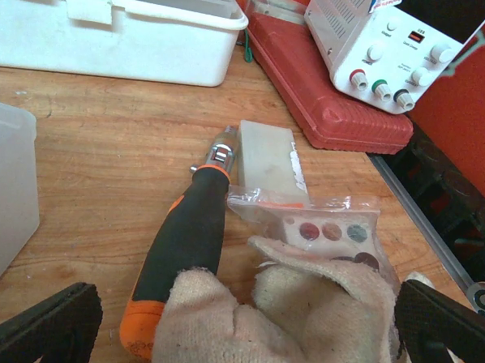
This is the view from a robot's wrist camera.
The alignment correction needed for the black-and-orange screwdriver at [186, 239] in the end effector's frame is 31 mm to the left and 21 mm down.
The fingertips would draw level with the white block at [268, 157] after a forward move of 161 mm.
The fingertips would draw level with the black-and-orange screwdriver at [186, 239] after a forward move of 57 mm.
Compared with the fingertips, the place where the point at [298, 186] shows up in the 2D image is higher.
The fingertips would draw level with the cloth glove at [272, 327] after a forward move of 5 mm.
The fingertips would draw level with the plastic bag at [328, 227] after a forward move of 84 mm.
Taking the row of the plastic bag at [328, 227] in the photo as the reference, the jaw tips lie below it.
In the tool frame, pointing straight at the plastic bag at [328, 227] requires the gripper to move down.
